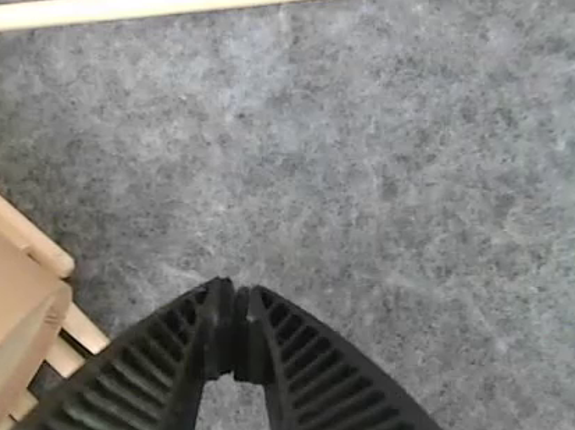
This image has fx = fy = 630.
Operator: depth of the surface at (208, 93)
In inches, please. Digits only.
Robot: 5.7
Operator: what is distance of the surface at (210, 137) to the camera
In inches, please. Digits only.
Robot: 5.6
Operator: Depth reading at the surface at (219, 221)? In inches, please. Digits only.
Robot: 5.6
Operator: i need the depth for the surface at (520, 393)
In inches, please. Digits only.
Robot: 5.3
